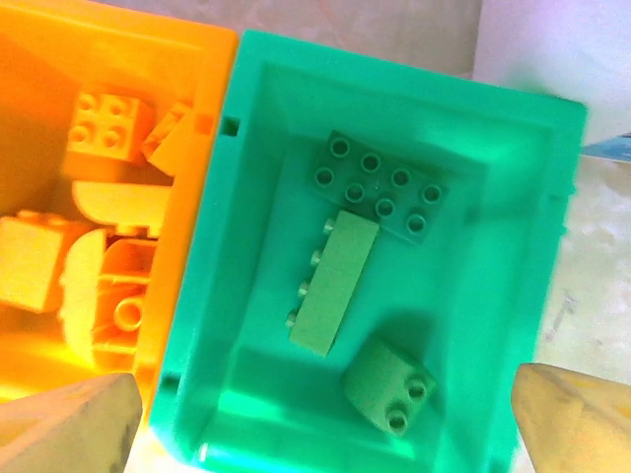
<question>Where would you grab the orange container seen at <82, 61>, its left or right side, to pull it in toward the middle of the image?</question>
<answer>right</answer>
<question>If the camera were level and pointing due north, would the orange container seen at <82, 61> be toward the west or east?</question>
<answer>west</answer>
